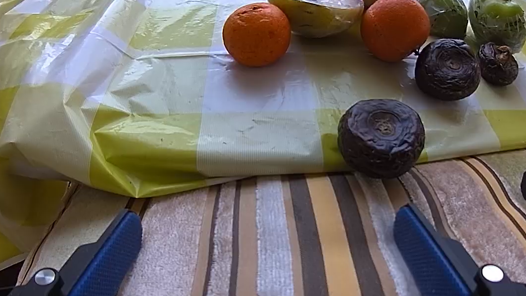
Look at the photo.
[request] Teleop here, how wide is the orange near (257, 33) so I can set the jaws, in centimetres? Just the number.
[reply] 3.7
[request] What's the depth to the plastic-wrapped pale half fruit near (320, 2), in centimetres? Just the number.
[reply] 16.2
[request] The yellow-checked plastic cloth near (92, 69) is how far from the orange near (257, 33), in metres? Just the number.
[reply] 0.093
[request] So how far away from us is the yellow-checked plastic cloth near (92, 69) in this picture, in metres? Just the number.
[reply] 0.146
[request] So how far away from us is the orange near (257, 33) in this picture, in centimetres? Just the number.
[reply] 15.3
